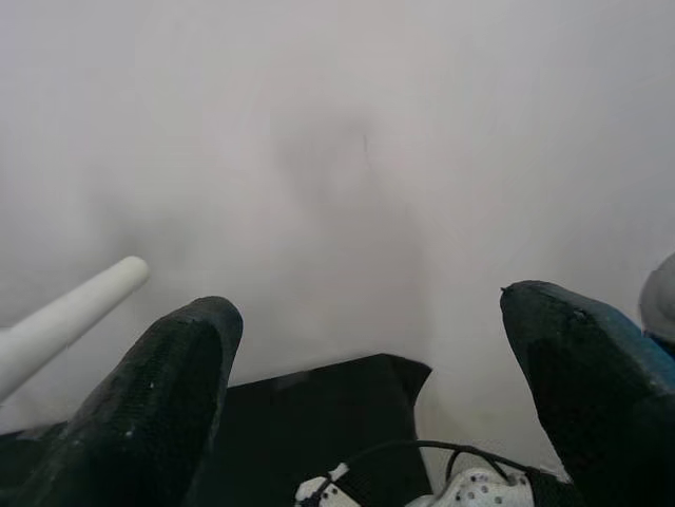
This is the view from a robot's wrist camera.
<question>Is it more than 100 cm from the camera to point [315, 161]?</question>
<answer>No.</answer>
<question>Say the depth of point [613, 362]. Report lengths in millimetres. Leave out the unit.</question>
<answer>66</answer>
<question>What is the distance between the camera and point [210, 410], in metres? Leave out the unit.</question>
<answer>0.078</answer>
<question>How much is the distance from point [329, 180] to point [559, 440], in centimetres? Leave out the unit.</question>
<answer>47.5</answer>
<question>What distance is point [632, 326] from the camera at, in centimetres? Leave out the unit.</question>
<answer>7.0</answer>
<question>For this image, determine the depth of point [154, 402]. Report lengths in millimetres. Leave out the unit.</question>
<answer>63</answer>
